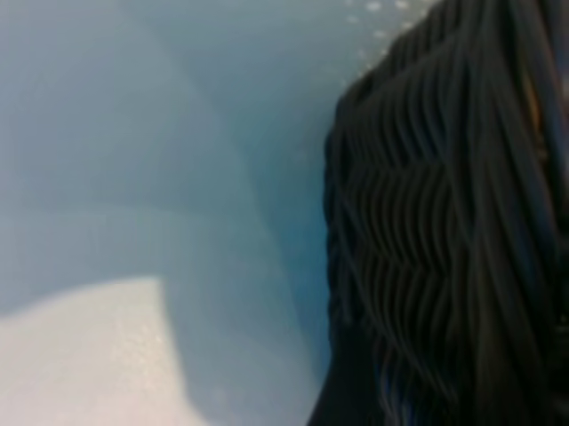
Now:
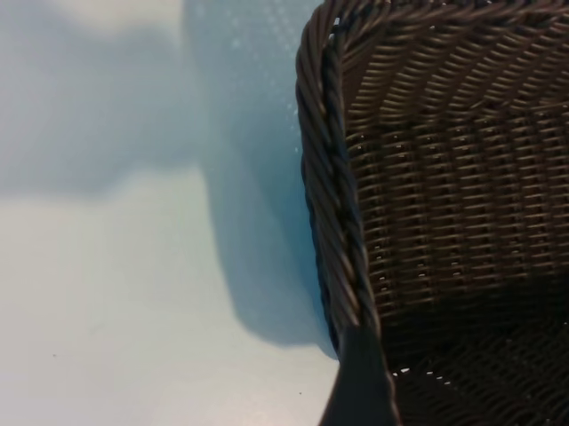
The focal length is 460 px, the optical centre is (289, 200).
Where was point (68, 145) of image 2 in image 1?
out of view
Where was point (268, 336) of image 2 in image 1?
out of view
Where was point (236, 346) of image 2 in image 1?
out of view
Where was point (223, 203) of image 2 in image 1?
out of view
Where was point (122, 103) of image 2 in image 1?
out of view
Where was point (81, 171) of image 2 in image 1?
out of view
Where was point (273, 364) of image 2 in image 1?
out of view
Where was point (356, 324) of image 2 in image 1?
on the gripper
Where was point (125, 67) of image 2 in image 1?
out of view
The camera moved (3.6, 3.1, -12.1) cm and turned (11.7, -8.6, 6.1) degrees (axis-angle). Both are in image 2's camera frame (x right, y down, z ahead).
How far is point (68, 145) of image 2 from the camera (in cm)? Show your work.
Match in image 1: out of view, so can't triangulate
Depth by eye ≈ 11.5 cm
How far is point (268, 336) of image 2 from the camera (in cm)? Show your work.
Match in image 1: out of view, so can't triangulate
Depth by eye ≈ 12.9 cm
